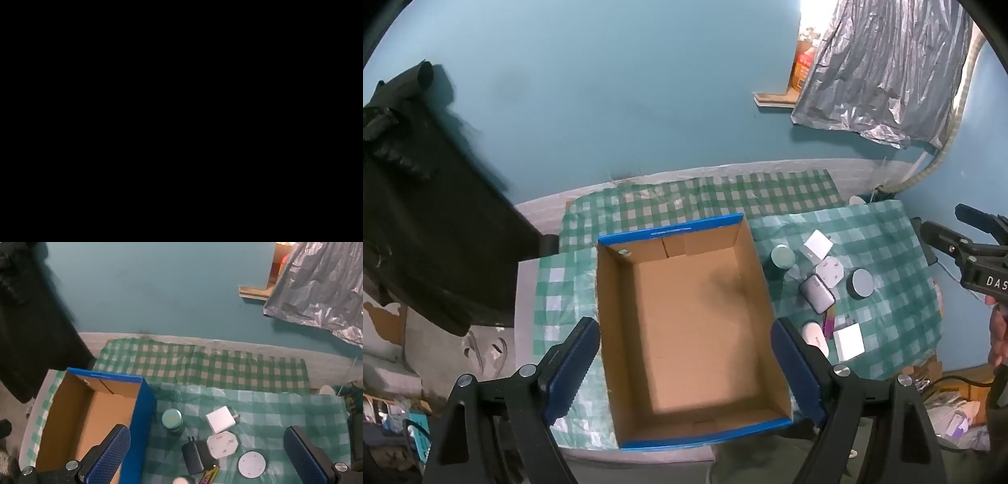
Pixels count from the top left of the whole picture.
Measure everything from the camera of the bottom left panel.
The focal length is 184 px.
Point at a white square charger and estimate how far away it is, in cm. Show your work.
Position in the image: (221, 420)
Edges: (209, 425), (231, 414)
Apparent size = √((231 - 209)² + (425 - 414)²) = 25 px
Actual size ≈ 5.3 cm
Distance = focal length × actual size / apparent size = 184 × 5.3 / 25 = 39.0 cm
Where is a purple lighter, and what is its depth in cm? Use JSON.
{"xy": [206, 481], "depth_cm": 33.3}
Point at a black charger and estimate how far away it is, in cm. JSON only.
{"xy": [192, 457], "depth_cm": 33.1}
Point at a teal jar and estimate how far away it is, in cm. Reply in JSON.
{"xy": [171, 418], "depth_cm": 35.6}
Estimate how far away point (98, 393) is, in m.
0.449
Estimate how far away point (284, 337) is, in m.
0.813
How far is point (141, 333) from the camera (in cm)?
94.6
